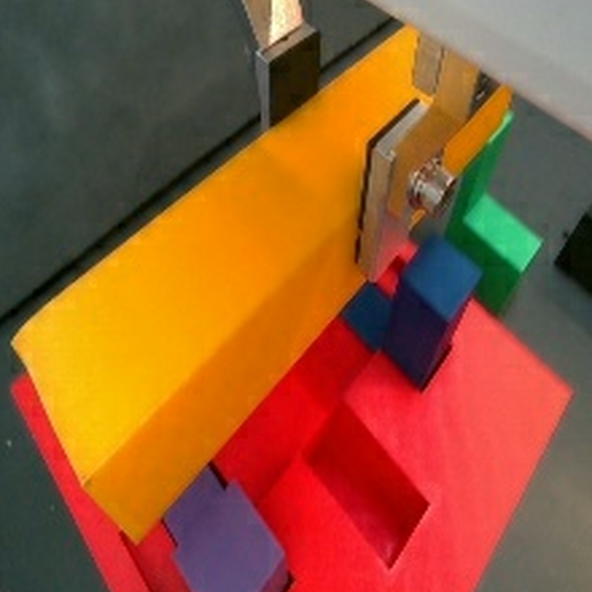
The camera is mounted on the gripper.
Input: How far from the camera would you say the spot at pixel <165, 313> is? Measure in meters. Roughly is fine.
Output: 0.10 meters.
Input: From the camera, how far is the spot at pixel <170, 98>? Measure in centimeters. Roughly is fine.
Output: 37 centimeters.
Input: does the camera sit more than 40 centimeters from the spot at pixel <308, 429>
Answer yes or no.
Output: No.
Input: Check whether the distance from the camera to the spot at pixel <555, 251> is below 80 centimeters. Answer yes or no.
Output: Yes.
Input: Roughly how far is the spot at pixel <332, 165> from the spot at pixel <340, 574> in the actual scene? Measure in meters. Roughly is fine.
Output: 0.15 meters.
